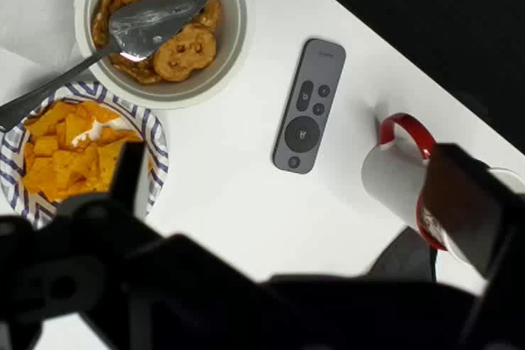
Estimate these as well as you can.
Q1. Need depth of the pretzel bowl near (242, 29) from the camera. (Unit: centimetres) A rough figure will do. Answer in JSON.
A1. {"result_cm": 49}

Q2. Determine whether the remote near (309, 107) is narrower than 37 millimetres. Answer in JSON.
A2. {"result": false}

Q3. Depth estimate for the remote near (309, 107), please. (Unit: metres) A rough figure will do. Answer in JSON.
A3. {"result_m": 0.55}

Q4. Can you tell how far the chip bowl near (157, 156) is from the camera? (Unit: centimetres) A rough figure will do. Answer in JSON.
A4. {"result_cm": 52}

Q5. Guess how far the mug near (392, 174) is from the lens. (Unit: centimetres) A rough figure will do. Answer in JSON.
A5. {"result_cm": 54}

